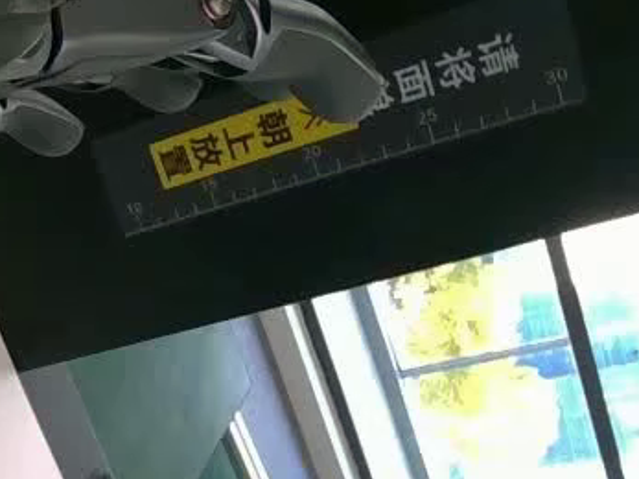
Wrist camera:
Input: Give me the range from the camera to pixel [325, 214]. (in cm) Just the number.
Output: 31.4
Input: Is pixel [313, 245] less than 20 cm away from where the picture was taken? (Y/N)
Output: N.
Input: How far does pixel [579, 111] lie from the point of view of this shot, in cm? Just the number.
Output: 28.9
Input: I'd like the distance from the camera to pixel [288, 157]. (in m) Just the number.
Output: 0.310
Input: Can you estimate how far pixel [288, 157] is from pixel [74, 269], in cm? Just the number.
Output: 10.9
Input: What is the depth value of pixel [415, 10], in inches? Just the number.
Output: 11.4
